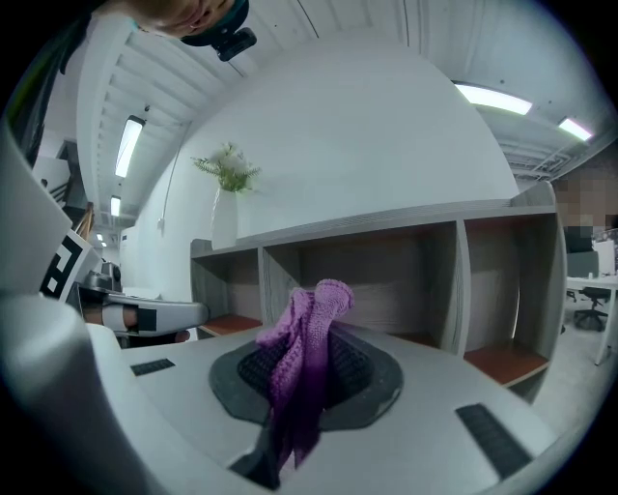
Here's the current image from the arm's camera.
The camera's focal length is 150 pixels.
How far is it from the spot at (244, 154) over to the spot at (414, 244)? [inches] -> ~26.5 in
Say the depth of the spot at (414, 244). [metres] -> It's 0.272 m away.
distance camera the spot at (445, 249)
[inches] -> 6.8 in, roughly.
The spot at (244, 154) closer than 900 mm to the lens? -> yes
